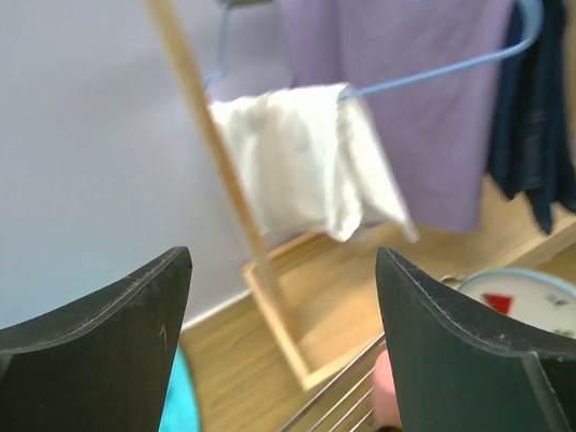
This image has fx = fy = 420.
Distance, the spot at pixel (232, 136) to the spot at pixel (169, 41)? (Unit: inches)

approximately 6.5 in

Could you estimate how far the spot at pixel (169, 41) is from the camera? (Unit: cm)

approximately 33.1 cm

